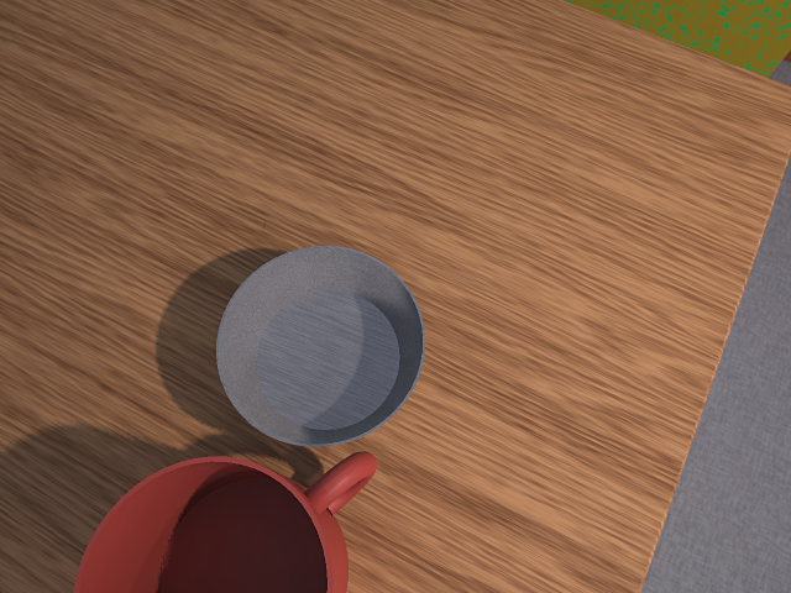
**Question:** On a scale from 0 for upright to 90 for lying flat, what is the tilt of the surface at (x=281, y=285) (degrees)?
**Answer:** 22

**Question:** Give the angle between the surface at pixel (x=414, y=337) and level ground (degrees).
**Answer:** 73

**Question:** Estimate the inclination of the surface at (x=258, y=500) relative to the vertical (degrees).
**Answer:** 90

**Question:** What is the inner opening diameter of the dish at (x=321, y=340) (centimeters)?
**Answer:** 9

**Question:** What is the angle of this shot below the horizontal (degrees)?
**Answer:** 69

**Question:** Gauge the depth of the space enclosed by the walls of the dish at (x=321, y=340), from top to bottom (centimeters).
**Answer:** 3

